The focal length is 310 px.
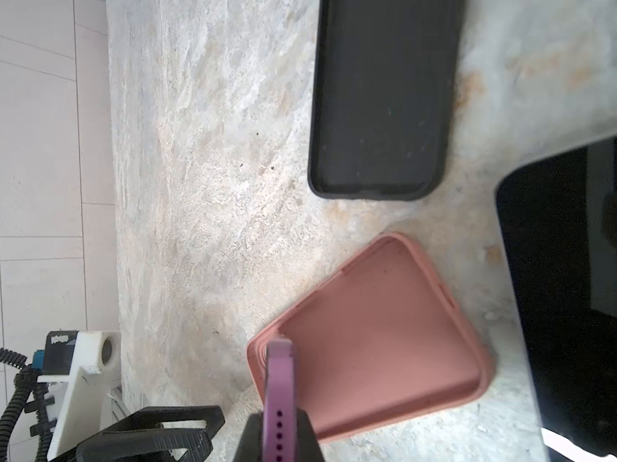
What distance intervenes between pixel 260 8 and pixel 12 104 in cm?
52.4

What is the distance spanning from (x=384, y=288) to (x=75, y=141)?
2.079 feet

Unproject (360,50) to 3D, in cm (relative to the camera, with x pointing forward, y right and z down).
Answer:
(17.0, 2.5, -8.6)

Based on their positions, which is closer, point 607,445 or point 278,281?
point 607,445

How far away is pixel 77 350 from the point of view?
20.7 cm

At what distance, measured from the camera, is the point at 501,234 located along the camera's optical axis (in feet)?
0.391

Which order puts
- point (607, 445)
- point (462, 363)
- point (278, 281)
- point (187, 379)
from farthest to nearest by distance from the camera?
point (187, 379) → point (278, 281) → point (462, 363) → point (607, 445)

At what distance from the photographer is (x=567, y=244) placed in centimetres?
10.8

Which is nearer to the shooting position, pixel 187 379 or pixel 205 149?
pixel 205 149

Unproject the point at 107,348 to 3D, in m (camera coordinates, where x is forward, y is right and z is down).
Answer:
(0.222, -0.163, 0.088)

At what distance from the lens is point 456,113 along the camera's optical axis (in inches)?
5.56

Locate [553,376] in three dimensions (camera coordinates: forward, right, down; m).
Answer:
(0.108, 0.080, 0.045)

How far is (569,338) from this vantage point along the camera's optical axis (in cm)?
10.6

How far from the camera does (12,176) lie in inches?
18.27

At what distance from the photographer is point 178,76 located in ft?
1.085

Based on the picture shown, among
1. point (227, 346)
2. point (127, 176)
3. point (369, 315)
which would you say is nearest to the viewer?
point (369, 315)

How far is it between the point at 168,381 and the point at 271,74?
344mm

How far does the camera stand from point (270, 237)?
0.222m

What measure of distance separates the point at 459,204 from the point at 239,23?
0.717 feet

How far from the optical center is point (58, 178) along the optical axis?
1.677ft

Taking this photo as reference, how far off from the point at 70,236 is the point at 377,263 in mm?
596

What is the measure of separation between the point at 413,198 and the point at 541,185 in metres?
0.044

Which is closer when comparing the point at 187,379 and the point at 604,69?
the point at 604,69
